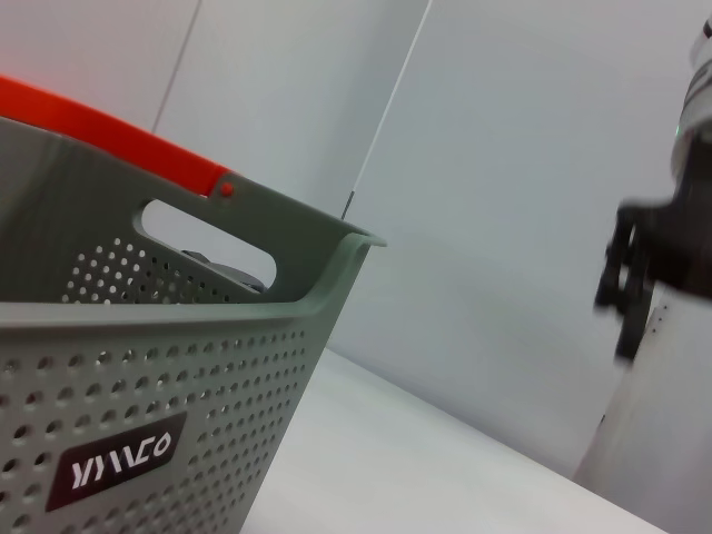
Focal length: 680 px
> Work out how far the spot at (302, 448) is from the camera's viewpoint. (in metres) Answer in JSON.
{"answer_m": 0.558}
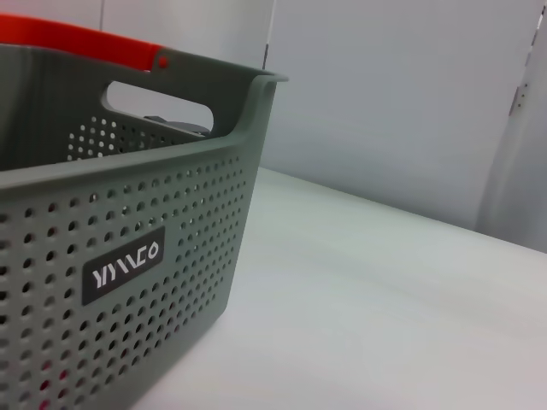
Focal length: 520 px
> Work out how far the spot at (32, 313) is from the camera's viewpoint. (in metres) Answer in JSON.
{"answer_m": 0.207}
